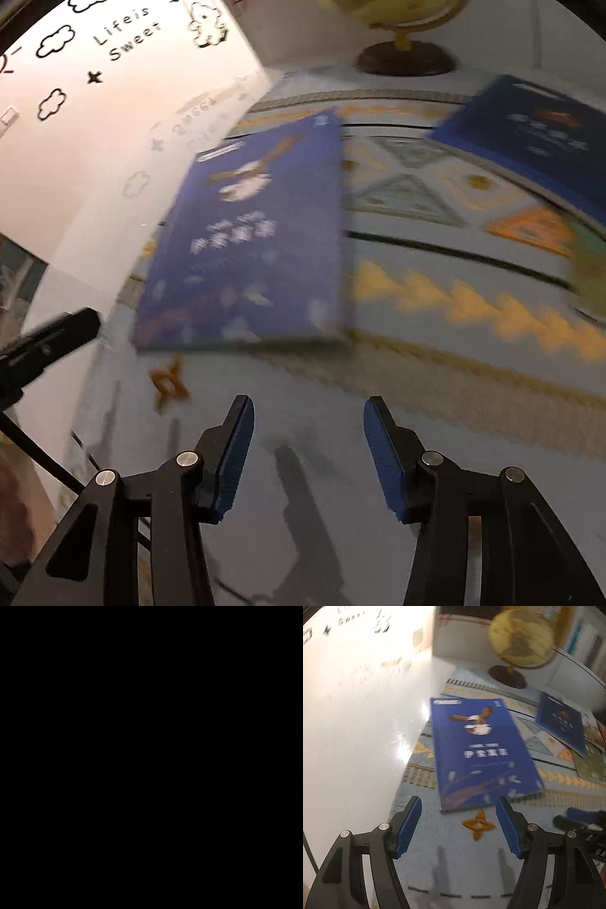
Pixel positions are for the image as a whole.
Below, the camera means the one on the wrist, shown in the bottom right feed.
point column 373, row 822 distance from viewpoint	0.149 meters
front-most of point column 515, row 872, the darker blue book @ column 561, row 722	Point column 515, row 872
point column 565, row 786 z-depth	0.206 meters
